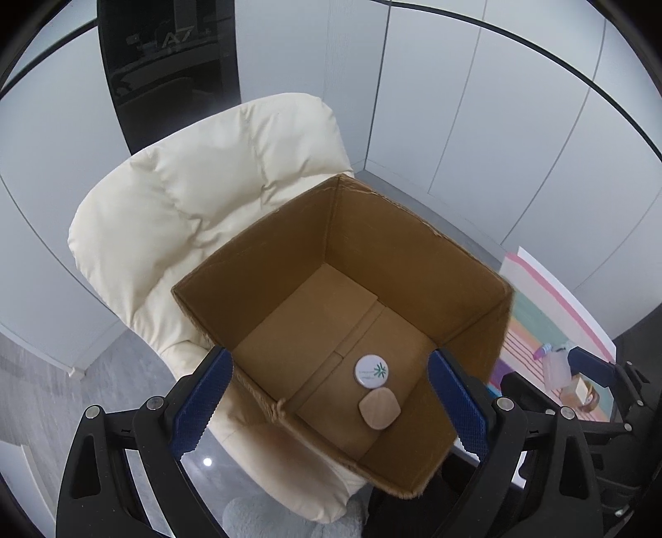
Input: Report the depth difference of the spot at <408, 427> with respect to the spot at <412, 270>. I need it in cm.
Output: approximately -8.7 cm
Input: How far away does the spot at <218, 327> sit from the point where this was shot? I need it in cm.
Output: approximately 32.2 cm
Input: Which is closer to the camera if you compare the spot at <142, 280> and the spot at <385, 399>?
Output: the spot at <142, 280>
